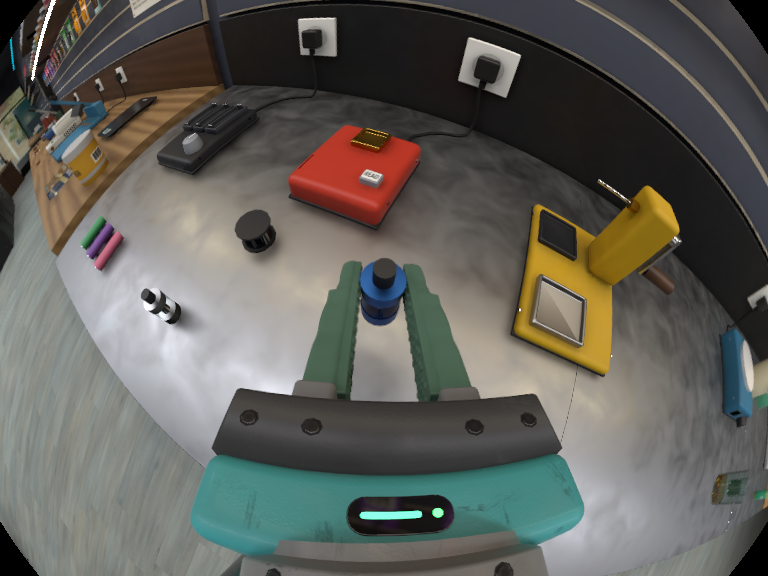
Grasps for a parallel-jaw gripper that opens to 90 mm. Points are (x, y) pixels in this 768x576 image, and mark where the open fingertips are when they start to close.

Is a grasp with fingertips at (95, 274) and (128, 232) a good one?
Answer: Yes

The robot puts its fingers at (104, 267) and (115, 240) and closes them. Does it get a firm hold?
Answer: No

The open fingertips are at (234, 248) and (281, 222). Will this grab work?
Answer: Yes

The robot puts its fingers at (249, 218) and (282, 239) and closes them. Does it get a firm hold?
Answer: Yes

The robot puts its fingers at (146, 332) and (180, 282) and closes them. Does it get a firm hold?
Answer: Yes

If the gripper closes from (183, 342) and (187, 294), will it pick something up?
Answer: No

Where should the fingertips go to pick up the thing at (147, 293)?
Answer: [[153, 326], [173, 288]]

